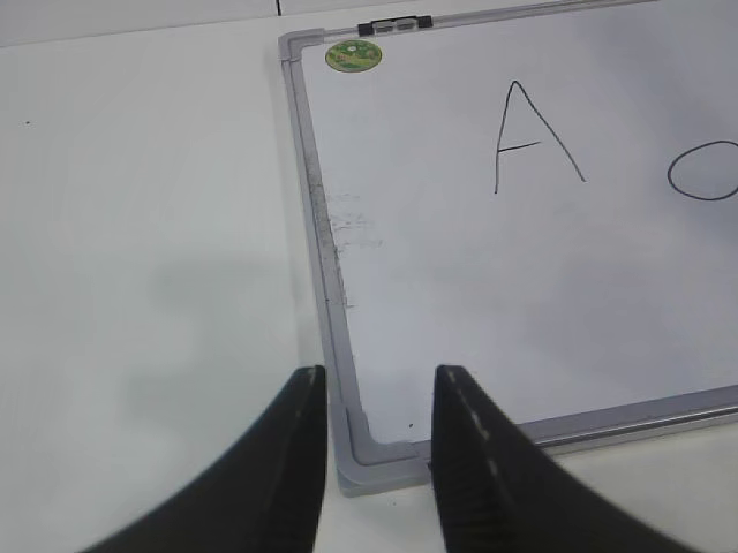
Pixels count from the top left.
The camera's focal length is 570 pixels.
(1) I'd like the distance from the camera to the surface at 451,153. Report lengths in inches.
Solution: 17.9 inches
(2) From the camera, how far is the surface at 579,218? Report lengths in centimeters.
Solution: 40.7 centimeters
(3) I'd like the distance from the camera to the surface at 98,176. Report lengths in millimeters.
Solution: 458 millimeters
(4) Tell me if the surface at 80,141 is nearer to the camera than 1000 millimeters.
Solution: yes
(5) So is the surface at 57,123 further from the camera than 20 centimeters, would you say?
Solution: yes
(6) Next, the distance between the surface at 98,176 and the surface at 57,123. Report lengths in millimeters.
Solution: 89 millimeters
